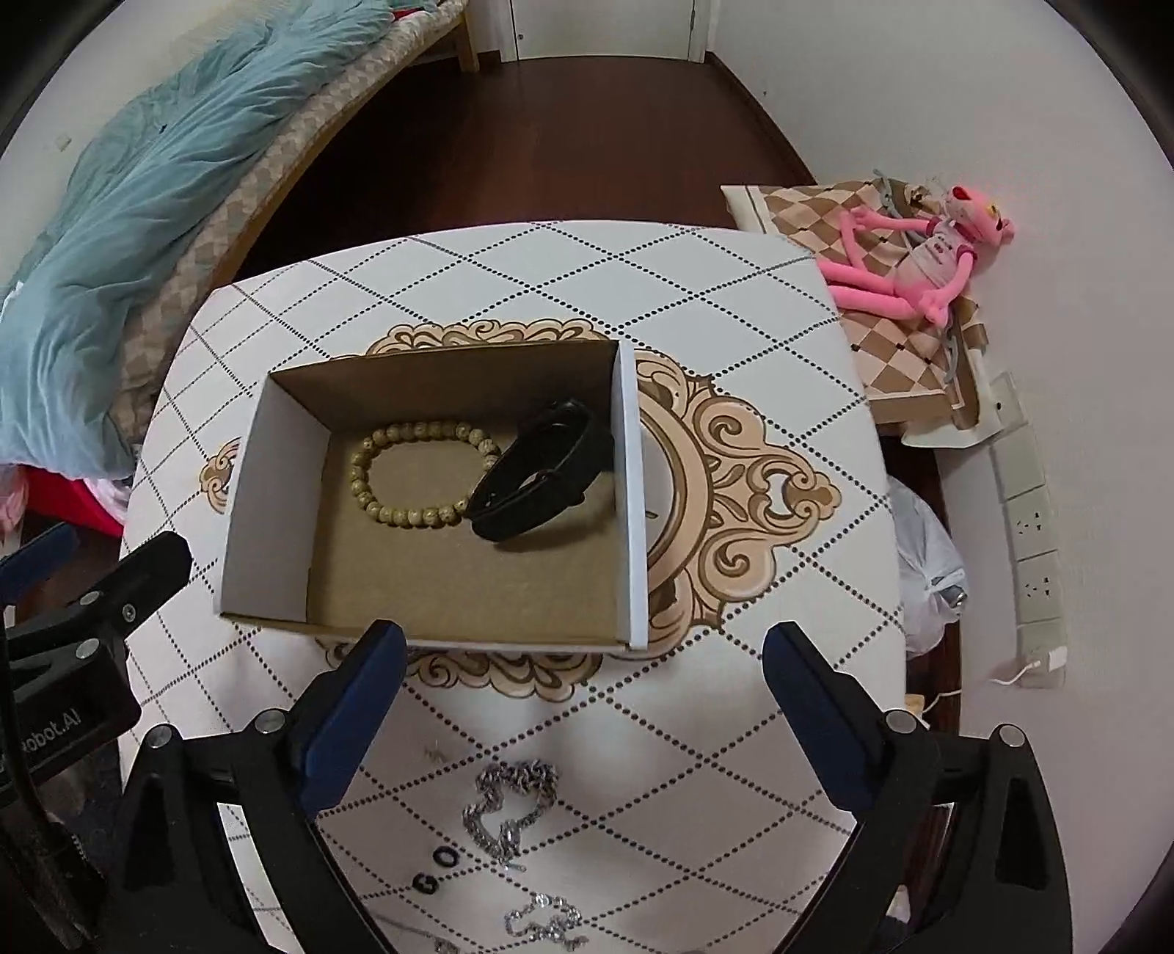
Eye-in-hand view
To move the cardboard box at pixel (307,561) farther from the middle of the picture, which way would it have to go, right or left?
left
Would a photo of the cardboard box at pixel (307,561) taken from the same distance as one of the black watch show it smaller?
no
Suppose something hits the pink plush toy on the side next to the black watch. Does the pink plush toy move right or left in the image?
right
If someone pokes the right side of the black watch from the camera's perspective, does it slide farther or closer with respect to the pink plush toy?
farther
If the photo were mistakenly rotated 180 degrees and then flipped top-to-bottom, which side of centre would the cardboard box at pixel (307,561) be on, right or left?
right
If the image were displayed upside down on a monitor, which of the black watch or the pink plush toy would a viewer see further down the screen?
the pink plush toy
